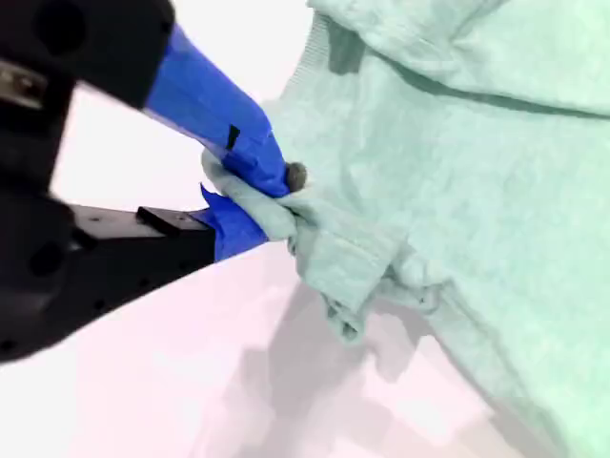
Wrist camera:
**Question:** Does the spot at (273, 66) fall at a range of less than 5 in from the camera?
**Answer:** no

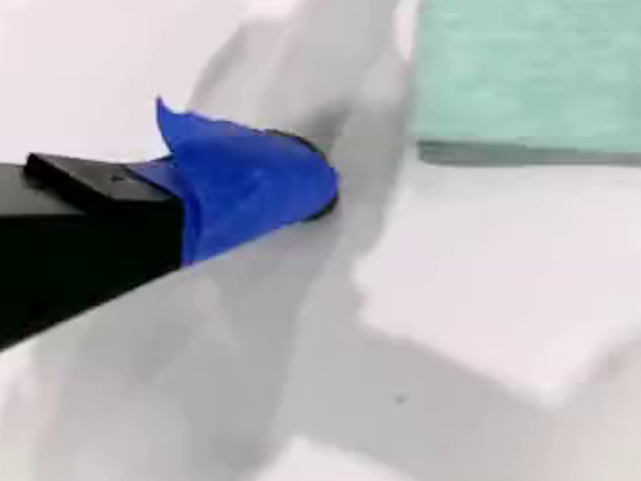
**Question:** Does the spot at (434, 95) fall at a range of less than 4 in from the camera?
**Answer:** no

